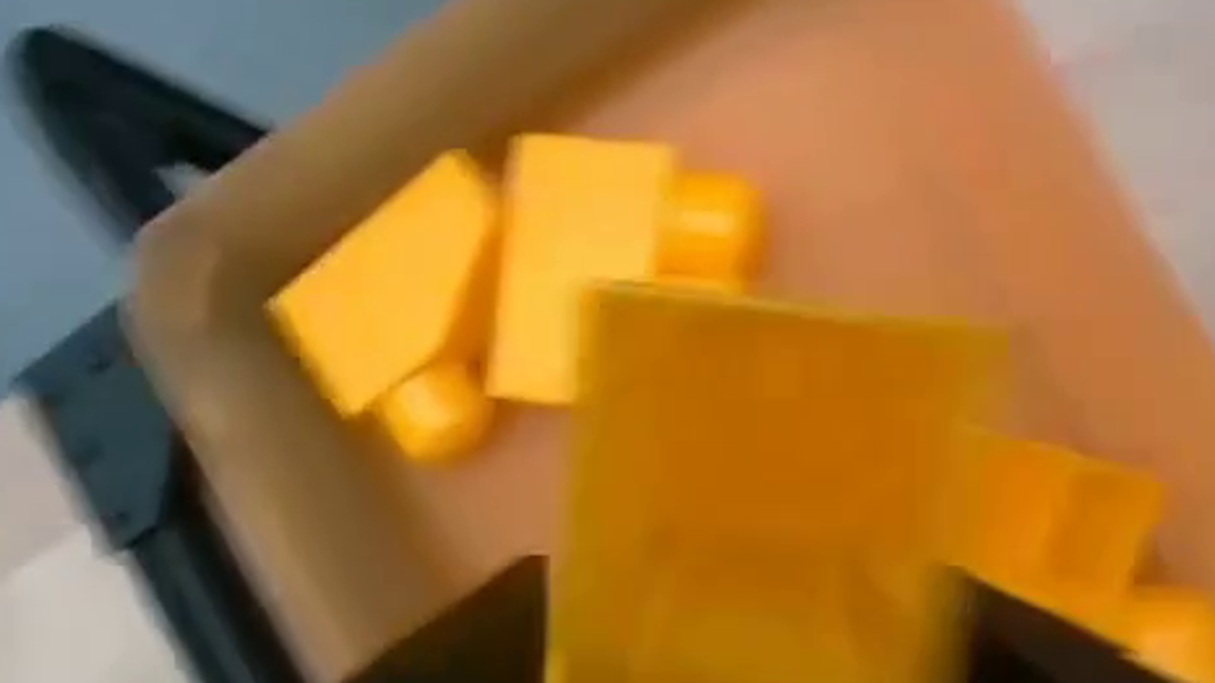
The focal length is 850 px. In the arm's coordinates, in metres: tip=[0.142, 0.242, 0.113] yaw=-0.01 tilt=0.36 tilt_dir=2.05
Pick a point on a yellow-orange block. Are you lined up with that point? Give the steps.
Yellow-orange block: at (762, 478)
Spot straight below the gripper: (718, 606)
Error right in the picture ~ 0.007 m
Error up in the picture ~ 0.018 m
Picture right, in the arm's axes = (cos(yaw), sin(yaw)) = (cos(-0.01), sin(-0.01)) = (1.000, -0.010)
Picture up, in the arm's axes = (-sin(yaw), cos(yaw)) = (0.010, 1.000)
Move = error right * picture right + error up * picture up = 0.007 * (1.000, -0.010) + 0.018 * (0.010, 1.000) = (0.007, 0.018) m
Target = tip + move = (0.142, 0.242) + (0.007, 0.018) = (0.149, 0.260) m
Length of the move = sqrt(0.007**2 + 0.018**2) = 0.019 m
Lined up (within 0.02 m)? 0.019 < 0.02, so yes
